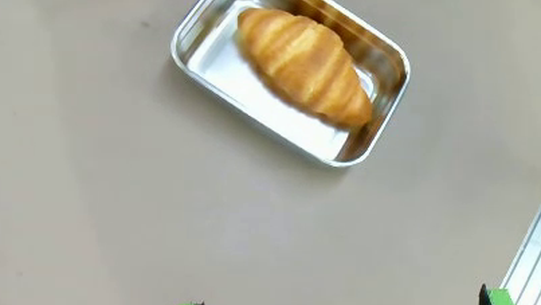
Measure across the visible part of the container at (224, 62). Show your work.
Real size: about 20.3 cm
Opposite edges: (197, 1), (386, 121)
Apparent size = sqrt((386 - 197)^2 + (121 - 1)^2) = 224 px
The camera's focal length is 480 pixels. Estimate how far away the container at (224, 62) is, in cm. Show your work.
Depth = focal length * real size / apparent size = 480 * 20.3 / 224 = 43.5 cm
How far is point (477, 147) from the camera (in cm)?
49.3
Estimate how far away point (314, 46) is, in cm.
40.2
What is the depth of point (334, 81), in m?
0.419
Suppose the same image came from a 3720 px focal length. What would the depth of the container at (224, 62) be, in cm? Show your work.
Depth = focal length * real size / apparent size = 3720 * 20.3 / 224 = 337.1 cm
